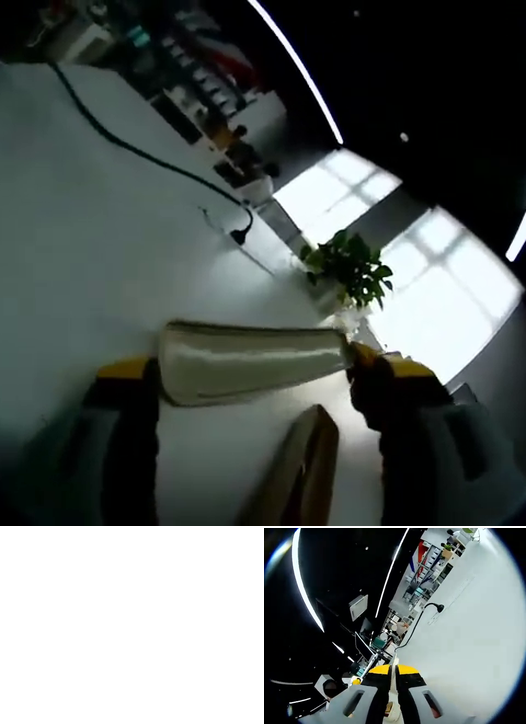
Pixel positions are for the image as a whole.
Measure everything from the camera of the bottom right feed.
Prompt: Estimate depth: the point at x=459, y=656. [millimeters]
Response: 104

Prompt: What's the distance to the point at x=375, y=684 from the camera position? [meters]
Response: 0.061

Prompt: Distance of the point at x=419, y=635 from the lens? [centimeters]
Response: 40.0

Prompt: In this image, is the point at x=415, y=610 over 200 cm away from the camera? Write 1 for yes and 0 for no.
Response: 1

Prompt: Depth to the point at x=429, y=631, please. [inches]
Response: 12.3

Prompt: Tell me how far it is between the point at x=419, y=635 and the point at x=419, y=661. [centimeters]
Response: 18.7

